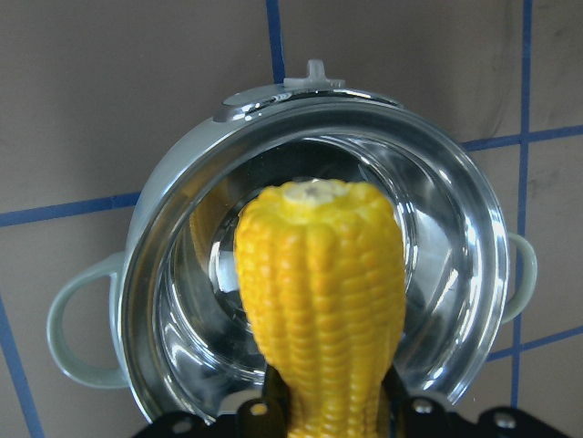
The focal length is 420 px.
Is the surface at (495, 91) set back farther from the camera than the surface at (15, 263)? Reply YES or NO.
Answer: YES
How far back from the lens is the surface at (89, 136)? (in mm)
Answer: 315 mm
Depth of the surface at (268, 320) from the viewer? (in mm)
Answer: 121 mm
